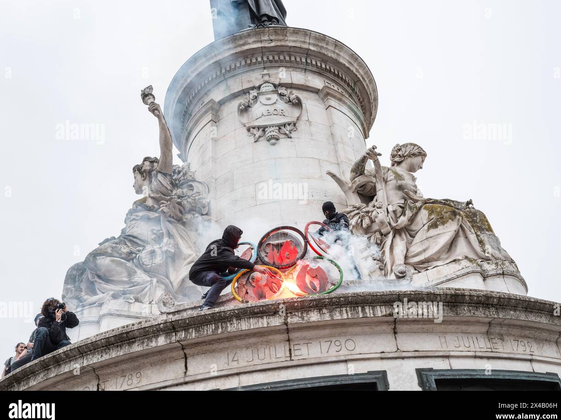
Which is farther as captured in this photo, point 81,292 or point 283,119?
point 283,119

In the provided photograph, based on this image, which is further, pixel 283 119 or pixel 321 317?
pixel 283 119

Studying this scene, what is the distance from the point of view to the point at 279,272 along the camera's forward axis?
394 inches

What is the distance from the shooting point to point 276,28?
1664cm

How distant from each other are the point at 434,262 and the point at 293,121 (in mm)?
5745

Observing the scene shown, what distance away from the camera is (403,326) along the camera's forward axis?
8.88 m

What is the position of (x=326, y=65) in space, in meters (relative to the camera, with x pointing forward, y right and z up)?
(17.13, 1.26, 4.00)

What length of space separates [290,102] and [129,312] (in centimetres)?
721

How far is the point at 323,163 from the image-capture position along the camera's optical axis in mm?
14744

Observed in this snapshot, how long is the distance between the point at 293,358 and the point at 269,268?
1.83 meters

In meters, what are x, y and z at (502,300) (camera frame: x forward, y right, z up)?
(9.00, 3.24, -1.32)

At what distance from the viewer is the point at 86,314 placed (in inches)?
448

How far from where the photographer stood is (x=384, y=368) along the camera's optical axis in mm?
8522

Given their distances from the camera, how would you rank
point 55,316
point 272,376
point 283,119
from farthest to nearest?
point 283,119 > point 55,316 > point 272,376

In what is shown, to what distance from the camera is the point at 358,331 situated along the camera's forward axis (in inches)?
348

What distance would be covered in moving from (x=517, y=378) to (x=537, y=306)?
1164 millimetres

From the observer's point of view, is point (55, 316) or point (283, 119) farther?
point (283, 119)

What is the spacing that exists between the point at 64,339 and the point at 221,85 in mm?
8838

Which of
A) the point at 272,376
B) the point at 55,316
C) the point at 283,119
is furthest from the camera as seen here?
the point at 283,119

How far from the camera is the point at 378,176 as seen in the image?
12956 millimetres

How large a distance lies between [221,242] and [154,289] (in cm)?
190

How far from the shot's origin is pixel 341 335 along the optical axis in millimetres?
8847

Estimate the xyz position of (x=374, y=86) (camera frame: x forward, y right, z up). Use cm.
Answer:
(1870, 284, 372)
